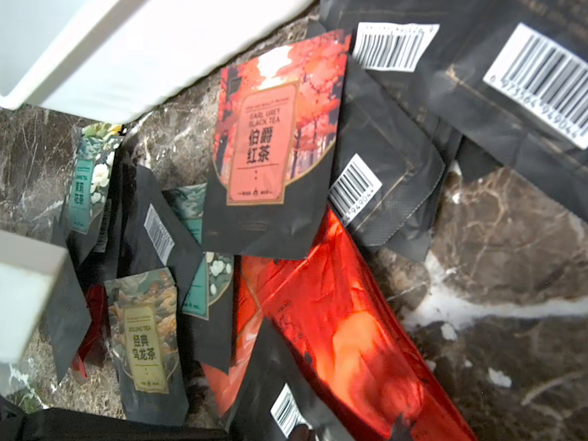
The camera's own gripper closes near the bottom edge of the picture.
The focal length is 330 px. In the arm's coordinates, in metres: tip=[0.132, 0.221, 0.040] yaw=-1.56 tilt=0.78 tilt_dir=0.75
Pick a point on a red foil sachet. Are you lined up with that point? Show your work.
Red foil sachet: at (362, 351)
Spot straight below the gripper: (372, 415)
Offset right in the image ≈ -0.004 m
Offset up in the image ≈ 0.018 m
Image right, in the arm's axes = (cos(yaw), sin(yaw)) = (cos(-1.56), sin(-1.56)) = (0.011, -1.000)
Image up, in the arm's axes = (-sin(yaw), cos(yaw)) = (1.000, 0.011)
Move = offset right × image right + offset up × image up = -0.004 × (0.011, -1.000) + 0.018 × (1.000, 0.011) = (0.018, 0.004) m
Target = tip + move = (0.132, 0.221) + (0.018, 0.004) = (0.150, 0.225) m
Length of the move = √(0.018² + 0.004²) = 0.018 m
Lined up (within 0.02 m)? 0.018 < 0.02, so yes
